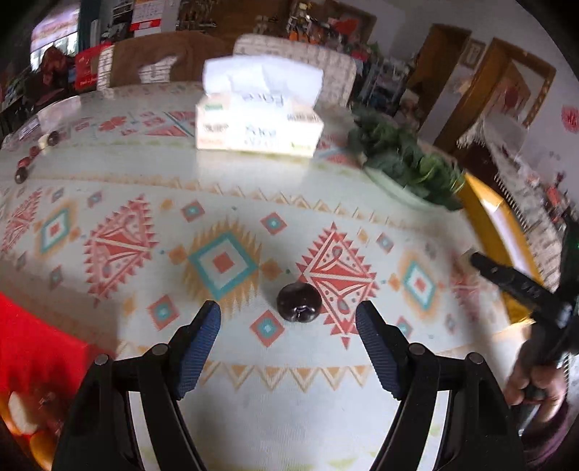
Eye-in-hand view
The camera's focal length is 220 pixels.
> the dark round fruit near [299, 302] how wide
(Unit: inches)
1.2 in
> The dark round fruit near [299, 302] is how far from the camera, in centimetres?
13.2 cm
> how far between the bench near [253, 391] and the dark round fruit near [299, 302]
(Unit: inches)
2.5 in
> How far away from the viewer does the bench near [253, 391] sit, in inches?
4.5 in
